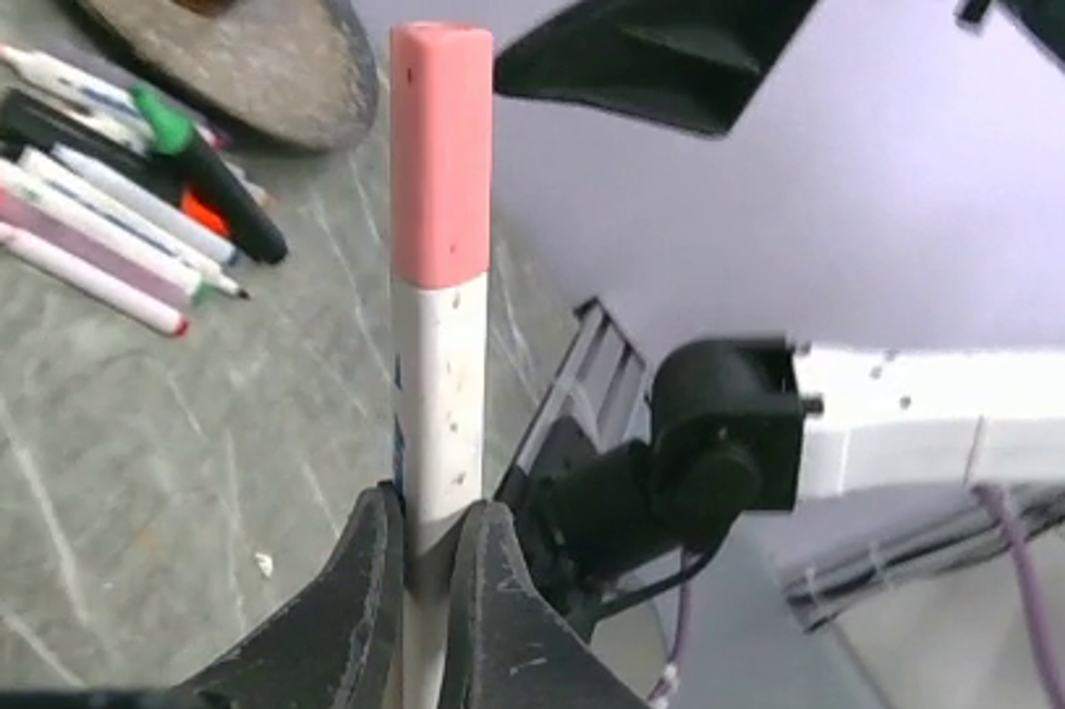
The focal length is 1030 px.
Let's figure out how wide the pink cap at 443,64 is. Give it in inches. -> ~0.4 inches
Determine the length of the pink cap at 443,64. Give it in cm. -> ~2.8 centimeters
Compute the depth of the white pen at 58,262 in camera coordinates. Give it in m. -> ~0.352 meters
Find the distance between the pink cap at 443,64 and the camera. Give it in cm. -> ~10.5 centimeters
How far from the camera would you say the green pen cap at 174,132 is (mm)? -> ~407 millimeters
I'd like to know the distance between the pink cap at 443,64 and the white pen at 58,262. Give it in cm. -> ~28.6 centimeters
